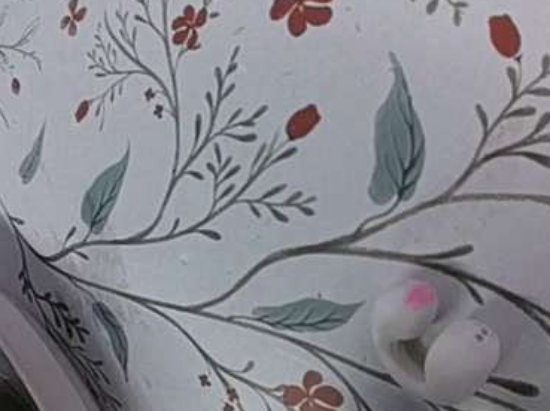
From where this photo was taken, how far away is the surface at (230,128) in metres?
About 0.128 m from the camera.

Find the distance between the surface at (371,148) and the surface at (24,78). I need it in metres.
Somewhere around 0.144 m.

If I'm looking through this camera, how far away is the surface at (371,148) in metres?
0.108 m from the camera.

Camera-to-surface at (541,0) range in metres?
Estimated at 0.087 m.

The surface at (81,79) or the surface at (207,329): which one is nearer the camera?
Going with the surface at (207,329).

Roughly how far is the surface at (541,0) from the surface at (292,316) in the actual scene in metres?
I'd say 0.090 m.

